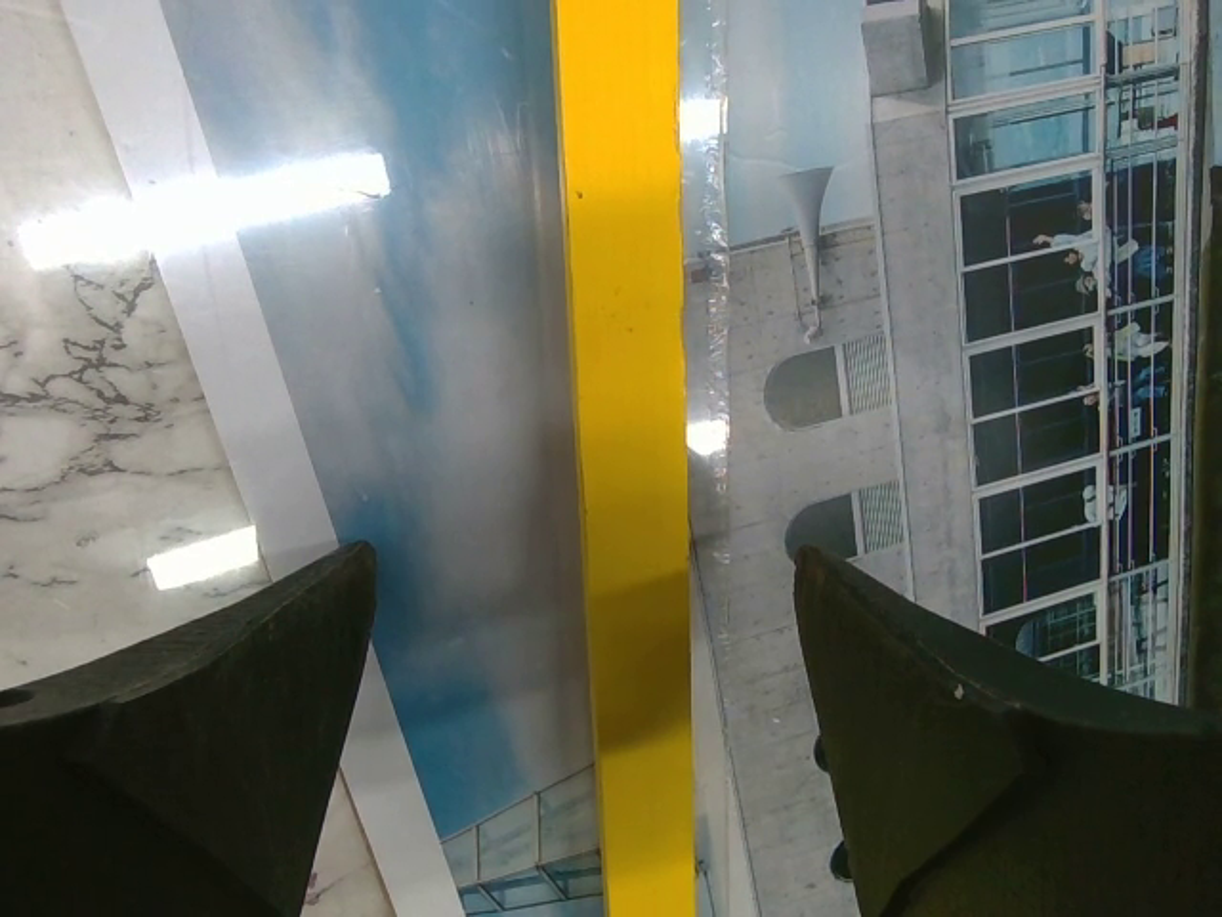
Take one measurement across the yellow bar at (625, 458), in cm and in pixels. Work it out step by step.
Actual size ≈ 2.1 cm
Edges: (579, 459), (686, 457)
Size in pixels = √((686 - 579)² + (459 - 457)²) = 107 px
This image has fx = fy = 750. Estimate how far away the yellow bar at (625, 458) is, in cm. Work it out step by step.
Depth = focal length × actual size / size in pixels = 750 × 2.1 / 107 = 14.7 cm
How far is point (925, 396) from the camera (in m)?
0.175
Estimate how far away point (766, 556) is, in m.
0.176
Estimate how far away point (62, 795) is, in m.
0.065
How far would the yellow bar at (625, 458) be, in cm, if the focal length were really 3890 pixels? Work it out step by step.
Depth = focal length × actual size / size in pixels = 3890 × 2.1 / 107 = 76.3 cm
